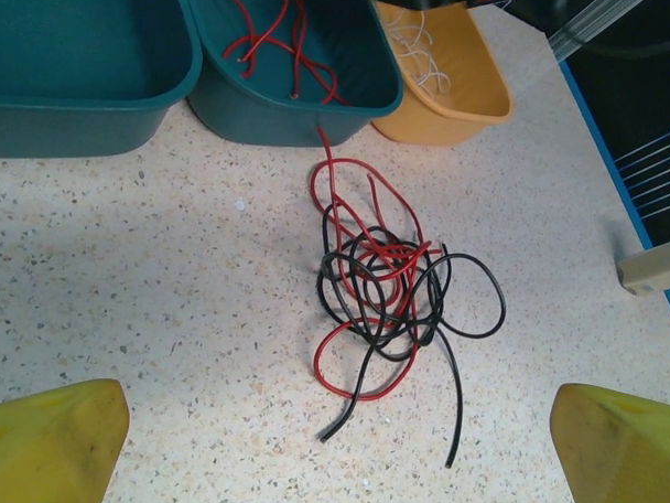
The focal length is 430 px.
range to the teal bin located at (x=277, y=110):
10.3 in
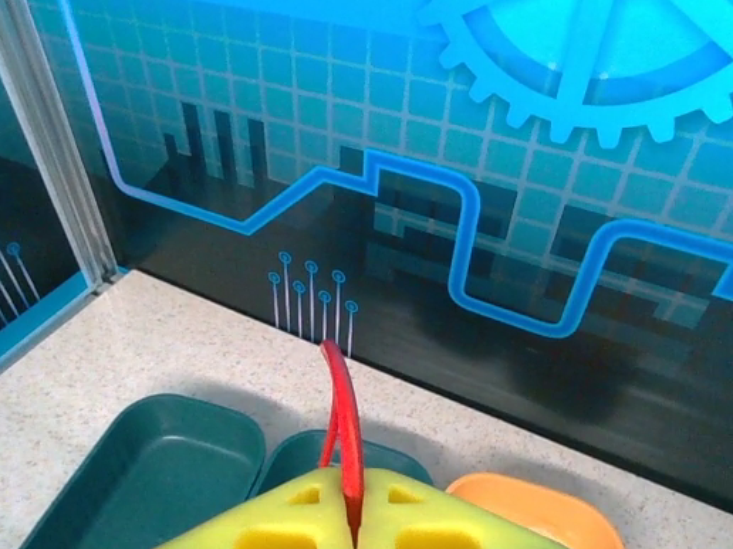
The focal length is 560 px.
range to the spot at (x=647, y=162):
16.8 in
